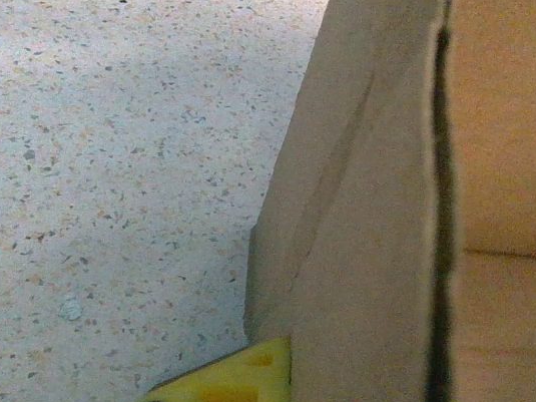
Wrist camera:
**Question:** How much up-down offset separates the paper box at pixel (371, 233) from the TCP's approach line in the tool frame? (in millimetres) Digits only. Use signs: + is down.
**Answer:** -44

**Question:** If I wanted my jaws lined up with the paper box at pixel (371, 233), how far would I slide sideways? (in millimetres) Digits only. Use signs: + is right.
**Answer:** +11

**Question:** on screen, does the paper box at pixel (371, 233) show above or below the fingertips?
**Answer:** above

